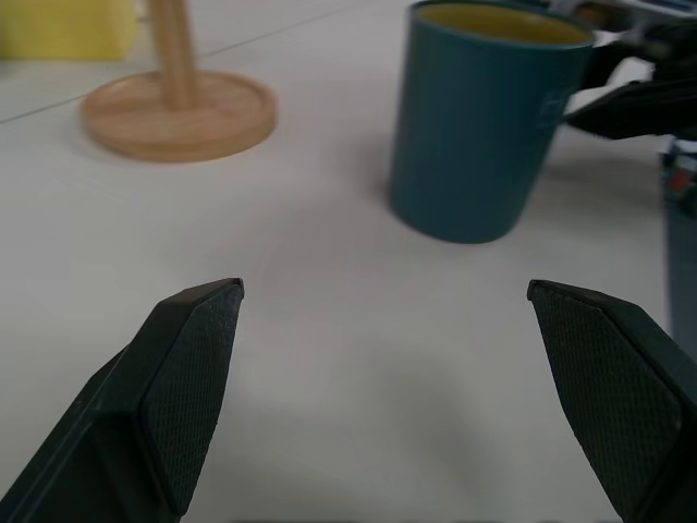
<question>In terms of distance to the camera, which is greater: the point at x=472, y=465 or the point at x=621, y=363?</question>
<answer>the point at x=472, y=465</answer>
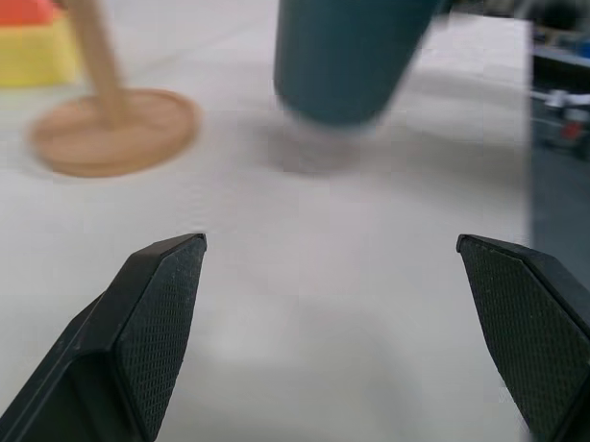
<question>In terms of distance to the camera, which is greater: the point at x=573, y=380 or the point at x=493, y=145?</question>
<answer>the point at x=493, y=145</answer>
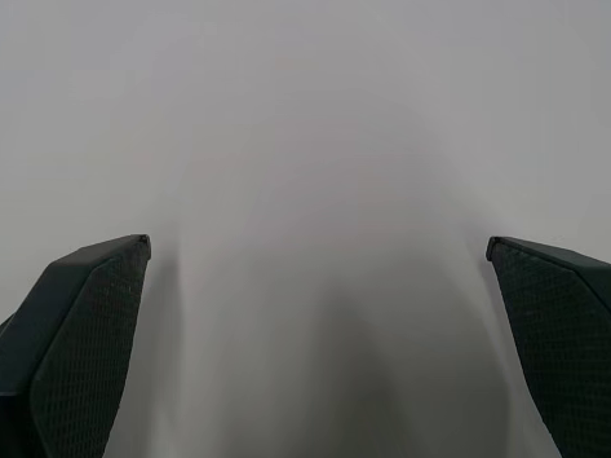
<question>In terms of distance to the camera, which is greater: the point at x=425, y=261 or the point at x=567, y=287?</question>
<answer>the point at x=425, y=261</answer>
